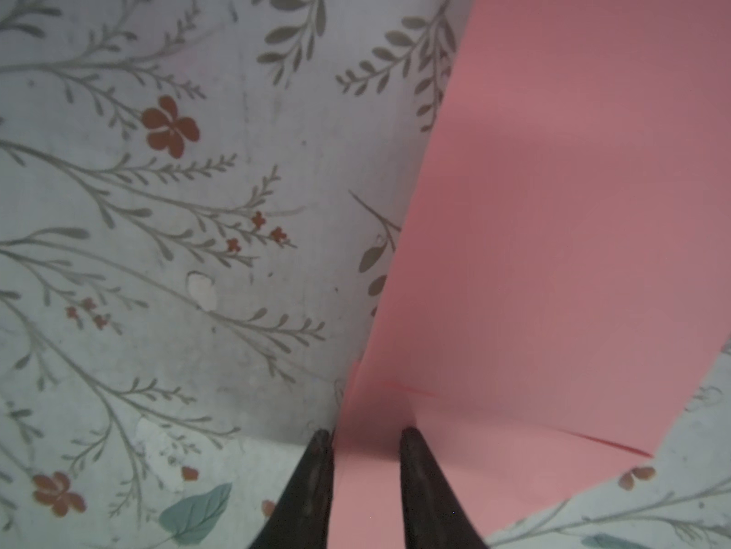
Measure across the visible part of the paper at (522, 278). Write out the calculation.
Real span ≈ 9.7 cm
Edges: (405, 229), (715, 358)
Span in the image = √((715 - 405)² + (358 - 229)²) = 336 px
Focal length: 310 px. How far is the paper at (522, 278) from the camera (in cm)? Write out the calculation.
Distance = focal length × real span / span in the image = 310 × 9.7 / 336 = 8.9 cm
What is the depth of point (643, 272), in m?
0.084
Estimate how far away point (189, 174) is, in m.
0.084
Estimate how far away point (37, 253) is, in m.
0.090
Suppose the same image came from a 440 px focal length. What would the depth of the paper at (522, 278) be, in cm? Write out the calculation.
Distance = focal length × real span / span in the image = 440 × 9.7 / 336 = 12.7 cm
